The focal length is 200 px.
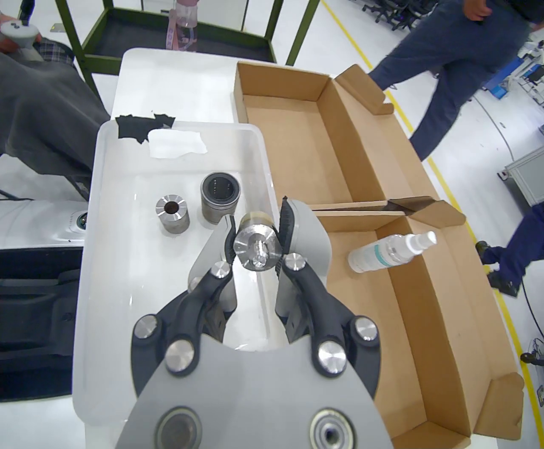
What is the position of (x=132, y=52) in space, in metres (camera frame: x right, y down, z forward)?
(-0.294, -0.359, 0.424)

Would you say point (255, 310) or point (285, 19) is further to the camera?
point (285, 19)

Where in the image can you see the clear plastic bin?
[91,203]

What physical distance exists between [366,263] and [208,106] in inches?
16.39

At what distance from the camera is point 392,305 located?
328 millimetres

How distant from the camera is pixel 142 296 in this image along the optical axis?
0.256 m

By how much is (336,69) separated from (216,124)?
212.0 centimetres

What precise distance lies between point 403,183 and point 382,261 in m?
0.269

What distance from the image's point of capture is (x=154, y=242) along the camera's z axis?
286mm

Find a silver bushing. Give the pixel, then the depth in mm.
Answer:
[170, 211], 272 mm

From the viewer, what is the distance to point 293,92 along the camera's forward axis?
46.1 centimetres

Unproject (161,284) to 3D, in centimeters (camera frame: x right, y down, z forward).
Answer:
(-13.8, 9.2, 26.7)

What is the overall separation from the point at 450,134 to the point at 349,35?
1.641 meters

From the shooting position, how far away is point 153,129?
0.254 m

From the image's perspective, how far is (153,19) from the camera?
73.6 cm

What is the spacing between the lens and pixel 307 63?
174.0cm

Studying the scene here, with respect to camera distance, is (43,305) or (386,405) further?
(43,305)

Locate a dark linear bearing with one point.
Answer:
(221, 197)

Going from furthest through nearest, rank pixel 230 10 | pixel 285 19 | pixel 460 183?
pixel 285 19 > pixel 460 183 > pixel 230 10

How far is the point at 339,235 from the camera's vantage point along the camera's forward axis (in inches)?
14.09
